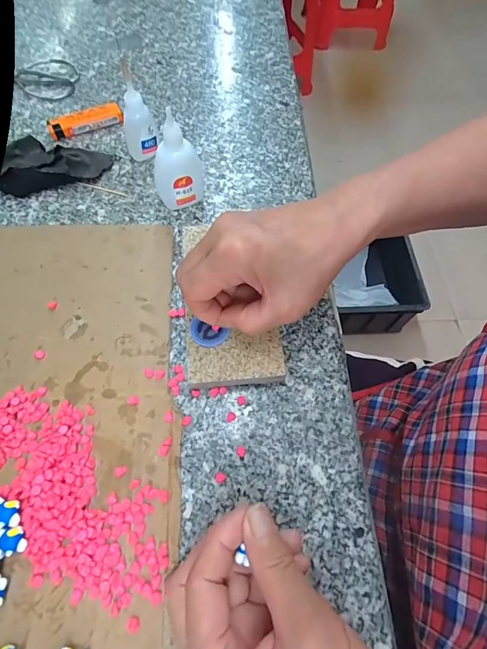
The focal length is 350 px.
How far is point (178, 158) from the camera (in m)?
0.303
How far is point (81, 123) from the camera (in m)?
0.385
